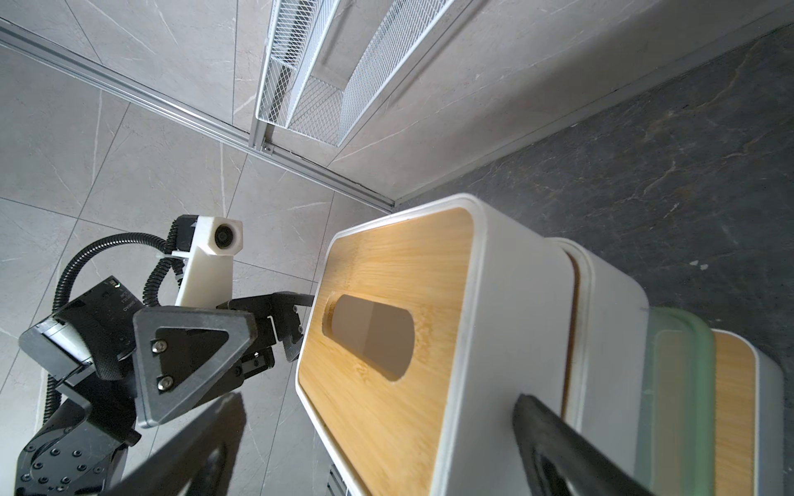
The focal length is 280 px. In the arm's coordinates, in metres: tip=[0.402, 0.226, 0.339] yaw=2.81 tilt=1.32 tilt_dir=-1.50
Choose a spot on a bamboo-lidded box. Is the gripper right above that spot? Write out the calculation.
Bamboo-lidded box: at (439, 321)
Spot straight below the gripper: (416, 411)
Offset right in the image ≈ 0.018 m
Offset up in the image ≈ 0.025 m
Image right, in the arm's axes = (cos(yaw), sin(yaw)) = (cos(2.81), sin(2.81)) = (-0.946, 0.326)
Image up, in the arm's axes = (-sin(yaw), cos(yaw)) = (-0.326, -0.946)
Move = offset right × image right + offset up × image up = 0.018 × (-0.946, 0.326) + 0.025 × (-0.326, -0.946) = (-0.025, -0.018) m
Goal = tip + move = (0.402, 0.226) + (-0.025, -0.018) = (0.377, 0.208) m
Length of the move = √((-0.025)² + (-0.018)²) = 0.031 m
Lined up (within 0.02 m)? 0.031 ≥ 0.02, so no
